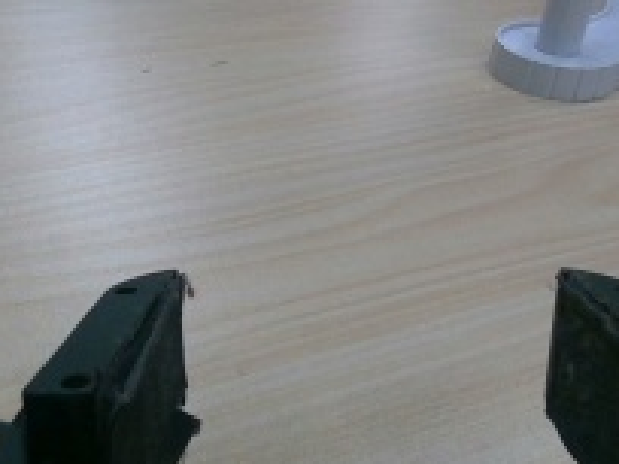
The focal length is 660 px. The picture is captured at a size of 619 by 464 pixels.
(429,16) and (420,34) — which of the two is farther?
(429,16)

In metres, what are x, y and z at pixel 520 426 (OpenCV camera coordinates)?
(0.048, 0.045, 0.149)

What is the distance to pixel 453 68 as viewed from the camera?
0.314m

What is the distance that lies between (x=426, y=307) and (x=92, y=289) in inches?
3.58

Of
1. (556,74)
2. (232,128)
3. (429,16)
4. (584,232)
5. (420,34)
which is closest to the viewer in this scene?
(584,232)

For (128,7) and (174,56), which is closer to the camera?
(174,56)

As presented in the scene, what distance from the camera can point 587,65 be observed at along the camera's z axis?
28.6 cm

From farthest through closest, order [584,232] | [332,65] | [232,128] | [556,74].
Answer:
[332,65] → [556,74] → [232,128] → [584,232]

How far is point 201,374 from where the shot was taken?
15.7 cm

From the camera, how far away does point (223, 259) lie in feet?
0.630

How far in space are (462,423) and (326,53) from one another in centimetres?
21.7

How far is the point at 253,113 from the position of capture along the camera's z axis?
0.267 m

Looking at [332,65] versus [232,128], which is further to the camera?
[332,65]

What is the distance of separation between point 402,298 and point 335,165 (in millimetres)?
72

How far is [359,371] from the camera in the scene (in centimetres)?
15.9

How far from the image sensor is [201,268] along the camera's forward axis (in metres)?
0.188

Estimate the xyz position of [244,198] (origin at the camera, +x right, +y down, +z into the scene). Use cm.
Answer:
(-2.1, -1.1, 21.8)

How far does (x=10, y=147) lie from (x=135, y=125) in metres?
0.045

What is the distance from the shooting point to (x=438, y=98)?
0.941 feet

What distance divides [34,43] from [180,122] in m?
0.108

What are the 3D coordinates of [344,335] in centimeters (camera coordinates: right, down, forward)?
(0.9, 2.7, 16.9)

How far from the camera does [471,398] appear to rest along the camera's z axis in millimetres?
154
